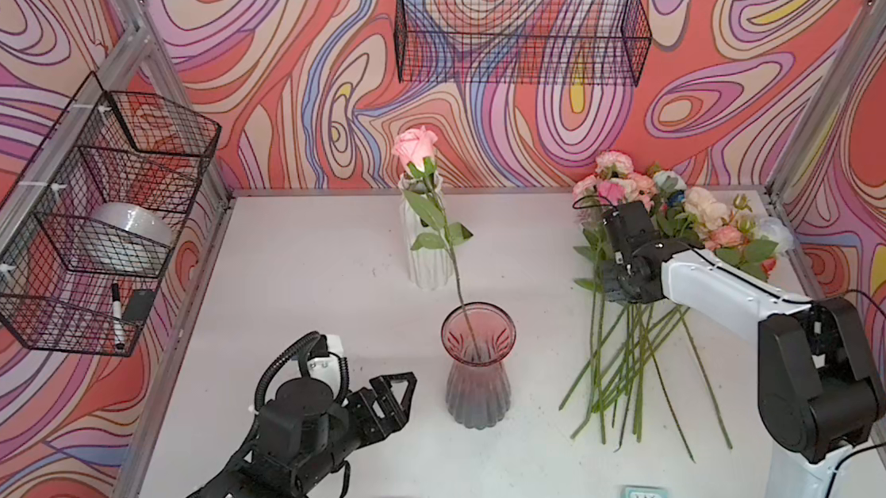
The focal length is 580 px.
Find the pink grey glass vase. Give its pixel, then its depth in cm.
(477, 338), 82.0 cm
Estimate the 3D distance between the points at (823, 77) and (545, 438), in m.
0.842
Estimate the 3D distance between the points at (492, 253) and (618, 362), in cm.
31.4
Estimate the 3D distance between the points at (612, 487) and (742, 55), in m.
0.786
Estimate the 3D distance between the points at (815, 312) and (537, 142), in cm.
72.5
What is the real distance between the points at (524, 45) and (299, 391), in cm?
73.8
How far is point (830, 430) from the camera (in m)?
0.524
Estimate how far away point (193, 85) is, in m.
1.067
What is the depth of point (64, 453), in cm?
78.6
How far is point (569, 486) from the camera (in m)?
0.849
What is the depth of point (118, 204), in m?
0.760
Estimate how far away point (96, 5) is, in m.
0.871
